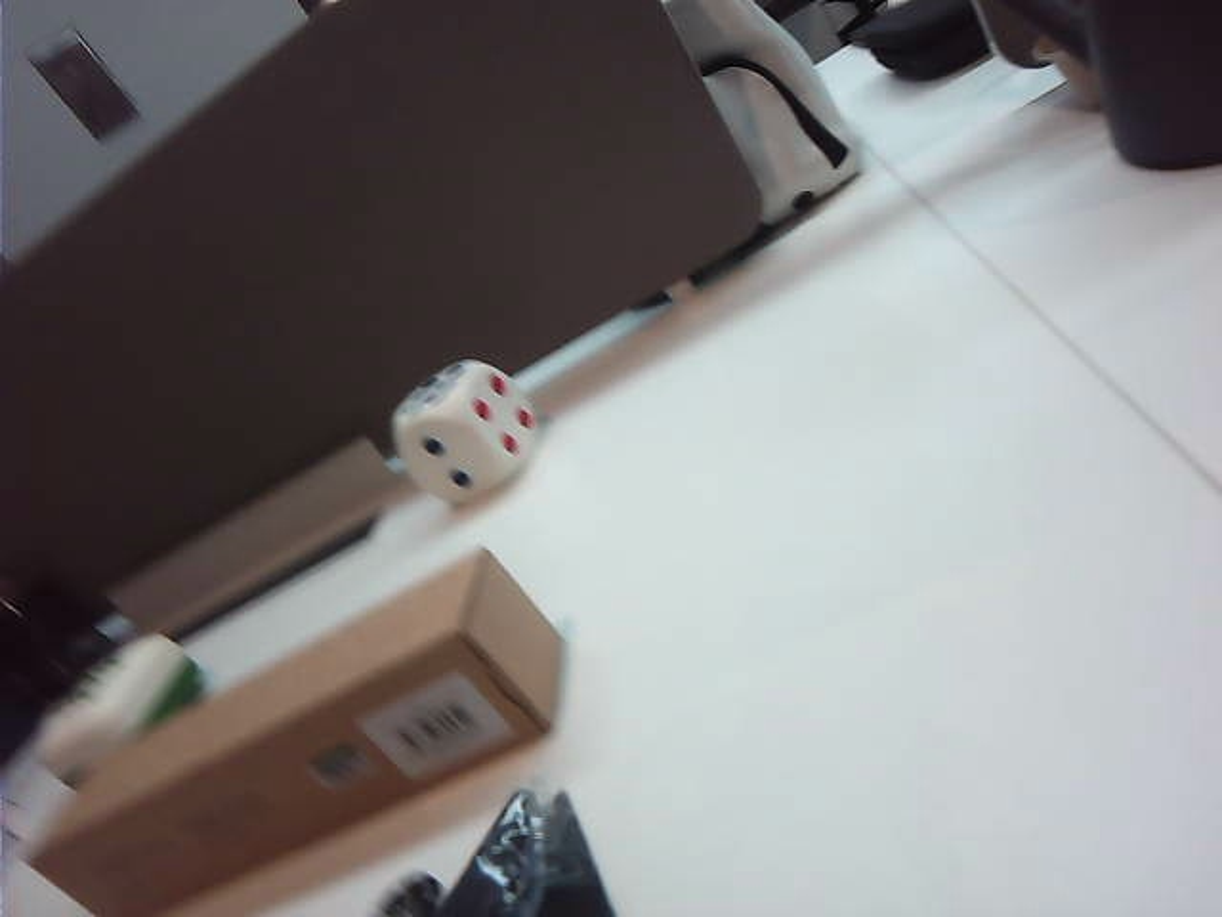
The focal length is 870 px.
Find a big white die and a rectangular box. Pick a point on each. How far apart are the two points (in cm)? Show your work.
Big white die: pixel (464, 428), depth ≈ 63.3 cm
Rectangular box: pixel (440, 679), depth ≈ 38.0 cm
Difference across the image ≈ 12.2 cm
Depth difference = 63.3 - 38.0 = 25.3 cm
Straight-line distance = √(difference across the image² + depth difference²) = √(12.2² + 25.3²) = 28.1 cm
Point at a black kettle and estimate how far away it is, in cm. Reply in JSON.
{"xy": [1152, 56], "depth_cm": 44.2}
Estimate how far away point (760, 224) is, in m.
0.736
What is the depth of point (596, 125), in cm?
68.1
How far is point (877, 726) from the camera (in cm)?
29.3
